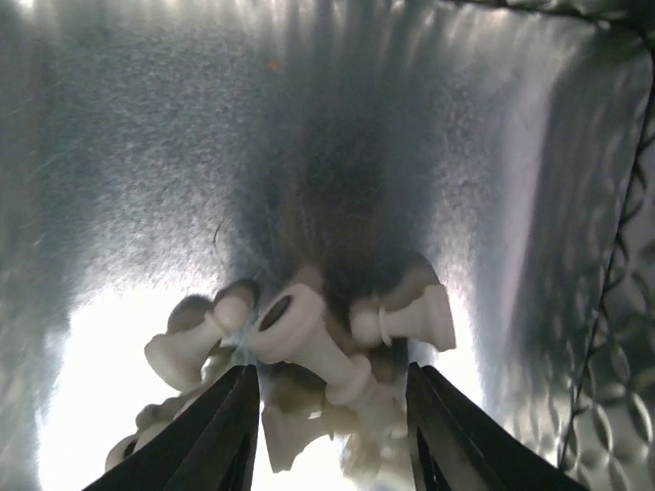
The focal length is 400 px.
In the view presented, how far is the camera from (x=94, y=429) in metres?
0.106

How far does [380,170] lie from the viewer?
9.6 centimetres

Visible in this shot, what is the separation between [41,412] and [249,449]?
0.059m

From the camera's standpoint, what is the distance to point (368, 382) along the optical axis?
0.094 m

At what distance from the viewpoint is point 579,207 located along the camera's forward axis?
9.8cm

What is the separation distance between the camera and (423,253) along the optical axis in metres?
0.100

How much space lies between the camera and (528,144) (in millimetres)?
95

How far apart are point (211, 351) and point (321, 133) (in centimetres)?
6.0

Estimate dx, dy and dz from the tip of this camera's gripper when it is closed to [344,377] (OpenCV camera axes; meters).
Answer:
(0.003, -0.004, -0.004)

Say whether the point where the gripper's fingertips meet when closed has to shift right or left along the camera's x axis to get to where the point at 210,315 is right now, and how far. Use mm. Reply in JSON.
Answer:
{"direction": "left", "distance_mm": 29}

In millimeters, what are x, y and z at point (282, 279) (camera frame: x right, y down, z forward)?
(-11, 9, 100)

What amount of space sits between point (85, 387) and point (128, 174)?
57mm

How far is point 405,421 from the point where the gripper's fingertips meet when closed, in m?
0.022

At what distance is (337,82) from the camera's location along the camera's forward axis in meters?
0.092

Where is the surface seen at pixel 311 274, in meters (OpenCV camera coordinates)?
(-0.003, 0.007, 0.100)

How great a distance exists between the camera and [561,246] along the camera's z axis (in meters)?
0.100

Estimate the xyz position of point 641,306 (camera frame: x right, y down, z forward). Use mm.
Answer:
(72, 14, 91)

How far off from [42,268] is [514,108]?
122 mm

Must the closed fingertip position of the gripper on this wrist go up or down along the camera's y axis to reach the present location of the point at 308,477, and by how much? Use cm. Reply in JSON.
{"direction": "down", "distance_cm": 2.9}

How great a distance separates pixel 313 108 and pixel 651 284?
0.283ft

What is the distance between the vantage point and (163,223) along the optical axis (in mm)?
97

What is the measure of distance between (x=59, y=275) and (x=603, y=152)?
0.451 ft
